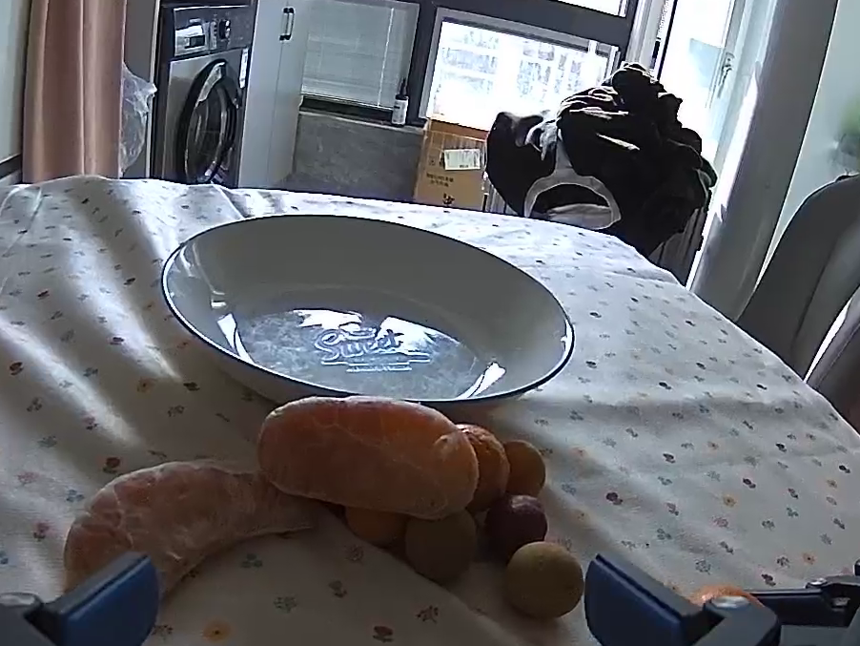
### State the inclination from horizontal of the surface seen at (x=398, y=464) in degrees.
56

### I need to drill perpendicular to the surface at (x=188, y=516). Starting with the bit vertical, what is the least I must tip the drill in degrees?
29

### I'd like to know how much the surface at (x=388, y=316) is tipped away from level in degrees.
4

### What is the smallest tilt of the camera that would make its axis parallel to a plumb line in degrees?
64

